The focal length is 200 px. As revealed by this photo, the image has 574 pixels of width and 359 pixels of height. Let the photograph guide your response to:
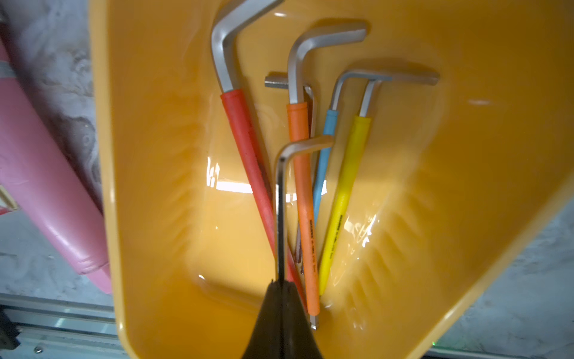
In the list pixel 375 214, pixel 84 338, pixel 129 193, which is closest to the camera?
pixel 129 193

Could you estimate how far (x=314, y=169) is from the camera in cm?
14.0

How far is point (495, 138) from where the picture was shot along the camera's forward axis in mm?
88

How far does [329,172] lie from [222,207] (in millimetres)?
84

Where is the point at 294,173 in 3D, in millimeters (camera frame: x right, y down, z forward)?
(7, -3, 131)

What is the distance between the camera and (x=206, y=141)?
0.136 meters

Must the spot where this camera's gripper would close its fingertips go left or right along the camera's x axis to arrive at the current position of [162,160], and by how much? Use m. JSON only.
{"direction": "left", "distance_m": 0.066}

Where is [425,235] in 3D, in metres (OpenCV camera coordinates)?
(0.083, 0.031, 0.117)

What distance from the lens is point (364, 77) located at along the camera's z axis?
0.114 m

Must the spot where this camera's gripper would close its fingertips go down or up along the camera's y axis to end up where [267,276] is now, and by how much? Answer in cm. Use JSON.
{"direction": "down", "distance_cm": 3.2}

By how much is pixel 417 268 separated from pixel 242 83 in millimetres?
145

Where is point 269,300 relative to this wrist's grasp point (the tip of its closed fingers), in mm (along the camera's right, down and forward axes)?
(-6, -5, -15)

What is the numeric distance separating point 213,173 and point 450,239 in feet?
0.480

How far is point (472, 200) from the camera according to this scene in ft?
0.313

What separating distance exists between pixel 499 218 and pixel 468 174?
0.92 inches

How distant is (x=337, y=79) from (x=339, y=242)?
0.368 feet

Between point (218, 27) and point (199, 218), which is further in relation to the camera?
point (199, 218)

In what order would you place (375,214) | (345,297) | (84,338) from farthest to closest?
(84,338)
(345,297)
(375,214)

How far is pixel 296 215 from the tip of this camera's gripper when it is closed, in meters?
0.064

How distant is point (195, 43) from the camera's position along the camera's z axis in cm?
10.2

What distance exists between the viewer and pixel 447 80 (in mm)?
110

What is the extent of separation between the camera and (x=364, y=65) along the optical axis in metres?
0.114

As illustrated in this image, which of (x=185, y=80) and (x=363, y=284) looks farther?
(x=363, y=284)

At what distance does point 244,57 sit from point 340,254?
150 mm

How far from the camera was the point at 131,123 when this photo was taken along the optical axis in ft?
0.278

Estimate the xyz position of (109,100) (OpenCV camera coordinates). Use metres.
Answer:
(-0.063, -0.026, 0.073)

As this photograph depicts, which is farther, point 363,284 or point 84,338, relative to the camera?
point 84,338
